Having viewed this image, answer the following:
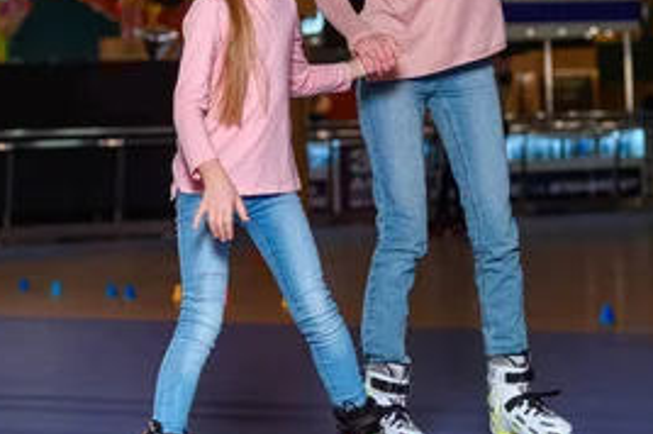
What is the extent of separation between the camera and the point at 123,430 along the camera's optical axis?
18.6 feet

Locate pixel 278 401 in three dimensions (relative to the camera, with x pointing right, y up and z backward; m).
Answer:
(-0.13, -0.49, -6.15)

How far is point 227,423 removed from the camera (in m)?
5.71

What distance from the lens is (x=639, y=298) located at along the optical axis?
939 centimetres

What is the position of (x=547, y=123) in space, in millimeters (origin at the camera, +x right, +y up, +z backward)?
(1904, 812, -20030)

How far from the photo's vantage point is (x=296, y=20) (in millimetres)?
4502

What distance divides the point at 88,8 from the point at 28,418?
2226 cm

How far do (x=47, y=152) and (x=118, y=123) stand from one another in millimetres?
1100

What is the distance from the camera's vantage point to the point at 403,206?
15.5ft

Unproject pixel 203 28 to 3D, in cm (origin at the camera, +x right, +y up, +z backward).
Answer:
(-23, 36, -433)

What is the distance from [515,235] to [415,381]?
172 centimetres

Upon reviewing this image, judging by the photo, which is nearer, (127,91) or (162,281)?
(162,281)

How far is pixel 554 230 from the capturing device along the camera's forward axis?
15794 millimetres

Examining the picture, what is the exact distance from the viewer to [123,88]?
71.3 ft

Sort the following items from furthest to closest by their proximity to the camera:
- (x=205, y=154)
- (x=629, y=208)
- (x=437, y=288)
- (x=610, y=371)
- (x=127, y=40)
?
(x=127, y=40), (x=629, y=208), (x=437, y=288), (x=610, y=371), (x=205, y=154)

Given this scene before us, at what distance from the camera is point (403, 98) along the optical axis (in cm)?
472

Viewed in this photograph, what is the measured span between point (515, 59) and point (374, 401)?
21.0 m

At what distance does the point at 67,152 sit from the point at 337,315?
658 inches

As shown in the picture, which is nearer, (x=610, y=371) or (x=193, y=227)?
(x=193, y=227)

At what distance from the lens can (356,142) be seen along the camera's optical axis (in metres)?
20.1

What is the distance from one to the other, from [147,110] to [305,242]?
17524 mm

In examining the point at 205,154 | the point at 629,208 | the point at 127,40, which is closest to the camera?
the point at 205,154

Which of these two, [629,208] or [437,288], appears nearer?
[437,288]
